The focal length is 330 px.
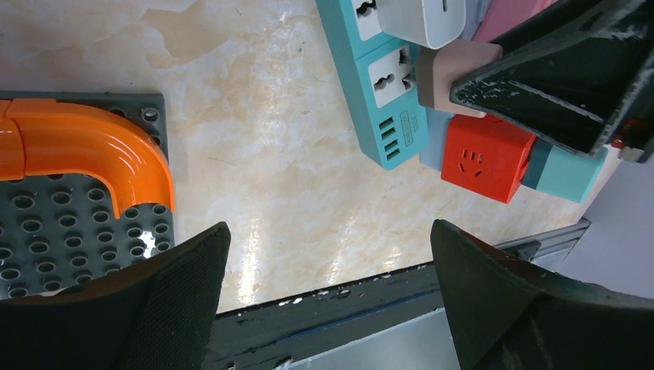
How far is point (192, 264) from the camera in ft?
0.343

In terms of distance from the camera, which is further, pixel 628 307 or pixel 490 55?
pixel 490 55

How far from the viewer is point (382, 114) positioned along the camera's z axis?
24.2 centimetres

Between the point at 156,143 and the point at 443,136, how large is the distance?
0.212 meters

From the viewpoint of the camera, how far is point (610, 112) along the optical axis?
0.145 m

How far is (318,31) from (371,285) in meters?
0.308

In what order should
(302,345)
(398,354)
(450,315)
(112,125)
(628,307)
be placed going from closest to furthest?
(628,307) → (450,315) → (112,125) → (302,345) → (398,354)

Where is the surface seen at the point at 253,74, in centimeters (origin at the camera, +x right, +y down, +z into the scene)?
(-5.0, -7.0, 21.2)

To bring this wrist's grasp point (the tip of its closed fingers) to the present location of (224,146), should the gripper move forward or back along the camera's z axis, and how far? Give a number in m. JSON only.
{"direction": "forward", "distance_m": 0.079}

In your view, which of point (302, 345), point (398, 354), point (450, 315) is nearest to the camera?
point (450, 315)

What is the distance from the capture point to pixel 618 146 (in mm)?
156

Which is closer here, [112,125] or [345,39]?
[112,125]

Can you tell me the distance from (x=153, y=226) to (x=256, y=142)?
88mm

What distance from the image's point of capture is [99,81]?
0.174 meters

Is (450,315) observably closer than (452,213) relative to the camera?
Yes

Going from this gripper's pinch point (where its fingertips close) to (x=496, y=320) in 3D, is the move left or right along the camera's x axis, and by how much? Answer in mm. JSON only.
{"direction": "right", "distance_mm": 46}

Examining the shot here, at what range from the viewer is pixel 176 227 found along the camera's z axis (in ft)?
0.797

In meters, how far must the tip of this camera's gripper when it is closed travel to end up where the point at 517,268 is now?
0.077

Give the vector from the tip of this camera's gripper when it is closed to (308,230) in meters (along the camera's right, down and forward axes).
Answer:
(-0.022, 0.023, 0.164)

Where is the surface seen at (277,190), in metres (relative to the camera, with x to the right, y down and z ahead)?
(-0.045, 0.005, 0.270)

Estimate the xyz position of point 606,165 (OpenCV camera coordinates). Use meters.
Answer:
(0.510, -0.037, 0.612)

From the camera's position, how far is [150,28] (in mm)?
173

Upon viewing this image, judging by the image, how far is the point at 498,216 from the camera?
498 mm

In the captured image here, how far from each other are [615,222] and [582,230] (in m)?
0.061

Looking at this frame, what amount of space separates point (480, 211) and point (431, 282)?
0.128 meters

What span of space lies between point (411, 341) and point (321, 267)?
12.82 inches

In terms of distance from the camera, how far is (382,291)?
44.0 centimetres
